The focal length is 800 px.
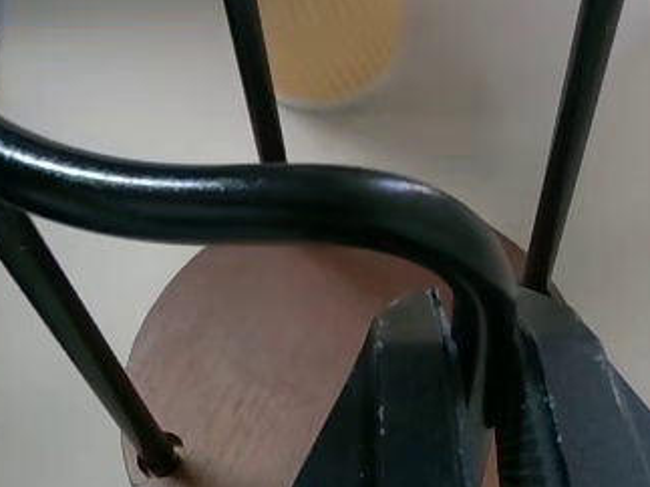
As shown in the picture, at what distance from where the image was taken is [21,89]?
11.90 inches

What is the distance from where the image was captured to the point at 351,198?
0.061 m

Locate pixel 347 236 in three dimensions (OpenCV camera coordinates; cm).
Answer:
(0.2, -0.1, 6.2)

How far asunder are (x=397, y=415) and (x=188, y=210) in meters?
0.025

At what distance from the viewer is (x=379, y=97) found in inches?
11.08

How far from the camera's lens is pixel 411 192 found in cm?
6.5

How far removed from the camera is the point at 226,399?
16.5 centimetres

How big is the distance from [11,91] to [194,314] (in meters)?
0.171

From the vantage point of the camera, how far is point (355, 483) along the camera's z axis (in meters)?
0.066

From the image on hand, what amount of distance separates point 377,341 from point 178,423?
0.096 m

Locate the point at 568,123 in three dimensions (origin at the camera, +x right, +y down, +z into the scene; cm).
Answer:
(4.2, -2.0, 13.3)

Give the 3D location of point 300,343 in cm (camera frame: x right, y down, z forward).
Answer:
(-0.5, 2.1, 16.9)

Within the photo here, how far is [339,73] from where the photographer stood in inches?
10.52

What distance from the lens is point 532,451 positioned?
68 millimetres

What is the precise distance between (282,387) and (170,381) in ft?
0.078

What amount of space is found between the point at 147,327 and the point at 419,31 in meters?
0.171

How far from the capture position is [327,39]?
0.252 meters
